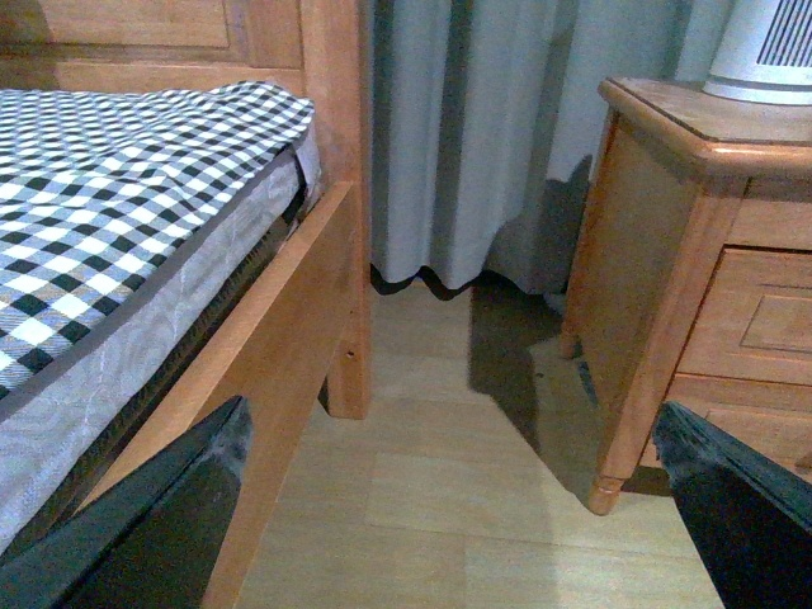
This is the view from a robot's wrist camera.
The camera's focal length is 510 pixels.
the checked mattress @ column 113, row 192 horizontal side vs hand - left
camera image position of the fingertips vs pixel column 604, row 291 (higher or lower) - lower
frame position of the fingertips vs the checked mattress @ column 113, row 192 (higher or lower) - lower
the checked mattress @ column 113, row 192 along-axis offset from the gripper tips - 7.8in
